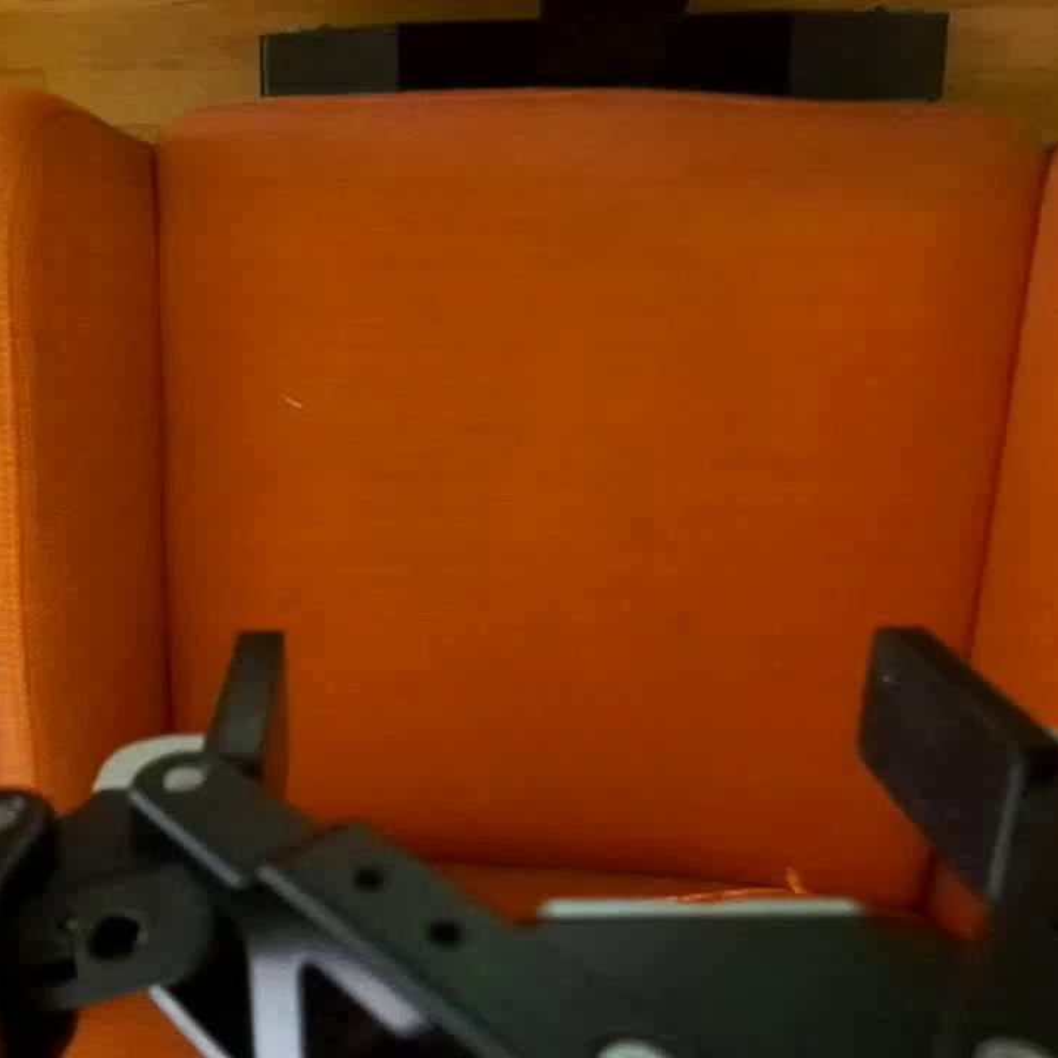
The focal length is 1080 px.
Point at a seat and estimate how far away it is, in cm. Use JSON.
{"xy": [575, 397], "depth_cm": 71.5}
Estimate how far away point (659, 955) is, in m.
0.091
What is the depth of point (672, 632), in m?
0.745
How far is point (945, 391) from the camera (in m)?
0.696
